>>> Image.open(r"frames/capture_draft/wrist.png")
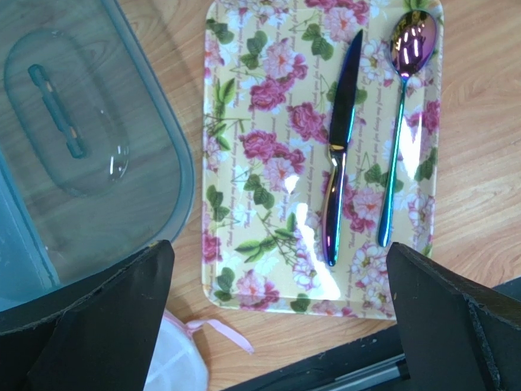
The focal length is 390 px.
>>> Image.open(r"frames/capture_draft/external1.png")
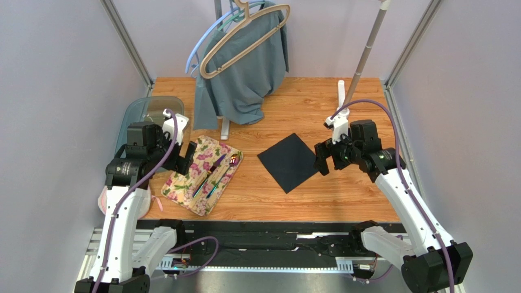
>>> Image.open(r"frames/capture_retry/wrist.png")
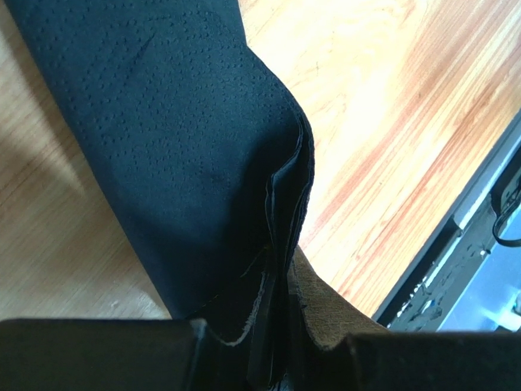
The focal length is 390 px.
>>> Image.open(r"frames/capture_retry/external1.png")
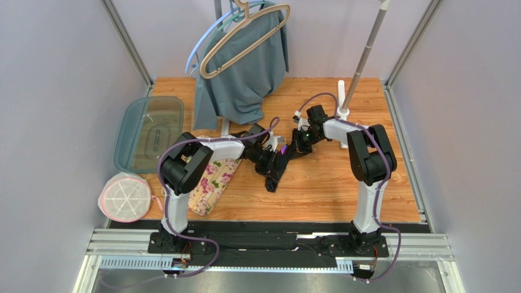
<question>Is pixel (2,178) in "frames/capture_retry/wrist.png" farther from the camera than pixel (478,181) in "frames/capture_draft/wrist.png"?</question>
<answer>no</answer>
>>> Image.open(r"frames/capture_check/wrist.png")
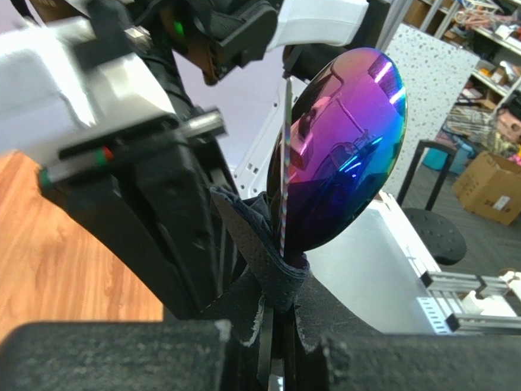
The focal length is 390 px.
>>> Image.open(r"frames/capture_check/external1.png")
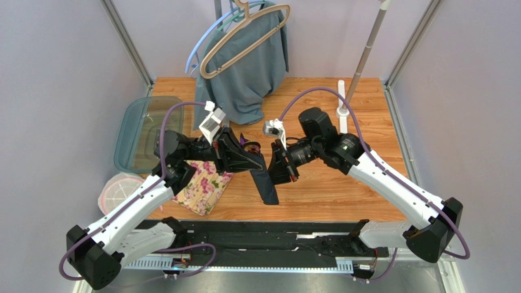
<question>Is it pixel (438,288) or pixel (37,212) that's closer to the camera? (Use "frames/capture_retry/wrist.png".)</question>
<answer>pixel (37,212)</answer>
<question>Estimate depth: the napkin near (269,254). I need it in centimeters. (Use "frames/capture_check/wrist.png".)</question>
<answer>about 9.0 centimeters</answer>
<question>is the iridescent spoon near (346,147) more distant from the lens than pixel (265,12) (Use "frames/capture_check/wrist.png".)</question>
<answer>no</answer>
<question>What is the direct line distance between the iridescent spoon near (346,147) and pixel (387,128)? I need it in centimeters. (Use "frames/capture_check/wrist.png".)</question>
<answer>about 1.1 centimeters</answer>
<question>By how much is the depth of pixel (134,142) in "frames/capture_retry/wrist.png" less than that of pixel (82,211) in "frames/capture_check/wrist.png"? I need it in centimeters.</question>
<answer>5.3 centimeters</answer>
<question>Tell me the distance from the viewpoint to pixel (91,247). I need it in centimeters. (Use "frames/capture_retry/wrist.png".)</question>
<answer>about 10.7 centimeters</answer>
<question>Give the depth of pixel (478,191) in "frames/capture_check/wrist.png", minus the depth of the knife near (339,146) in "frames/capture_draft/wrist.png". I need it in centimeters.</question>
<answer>273.6 centimeters</answer>
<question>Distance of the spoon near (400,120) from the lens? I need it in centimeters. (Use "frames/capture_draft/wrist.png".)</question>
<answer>about 34.8 centimeters</answer>
